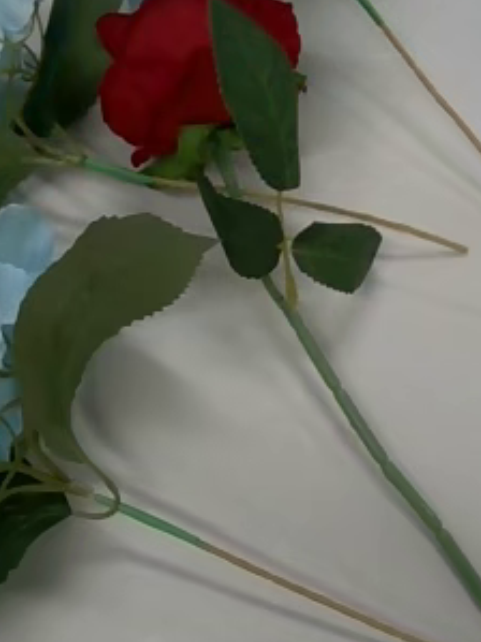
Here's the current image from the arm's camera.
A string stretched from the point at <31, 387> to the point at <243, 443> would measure 0.097 m.
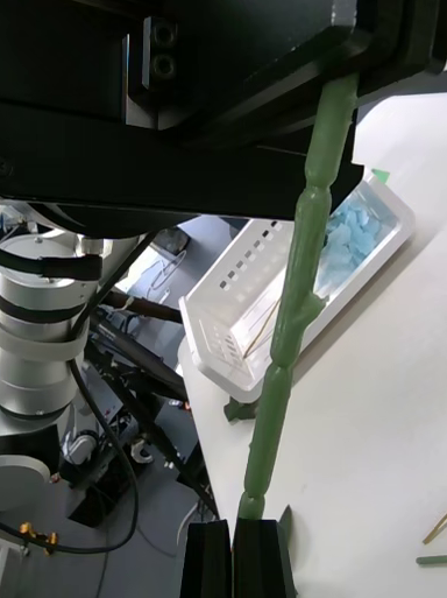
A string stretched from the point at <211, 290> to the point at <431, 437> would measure 0.519 m.
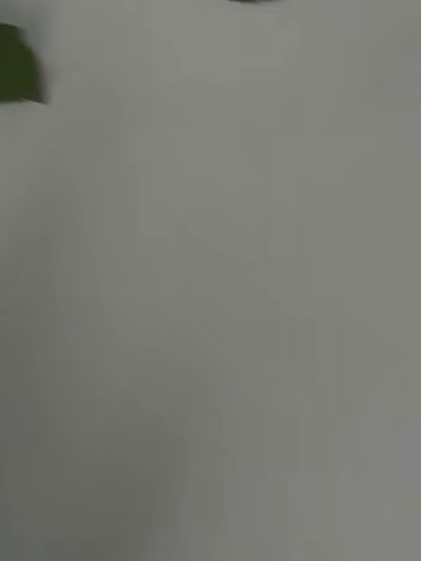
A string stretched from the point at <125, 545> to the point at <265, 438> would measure 0.079 m.
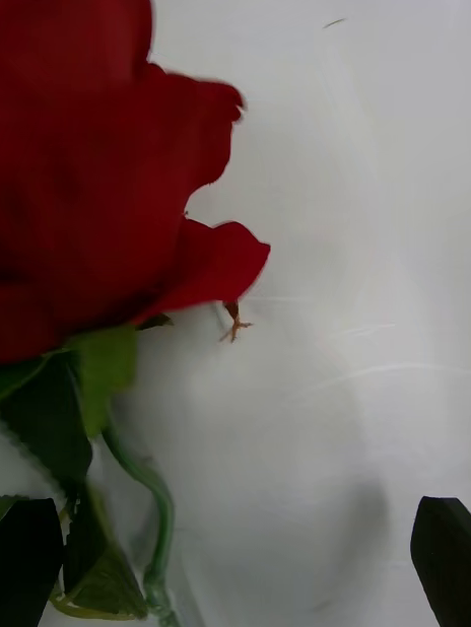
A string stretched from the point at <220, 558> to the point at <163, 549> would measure 0.018 m.
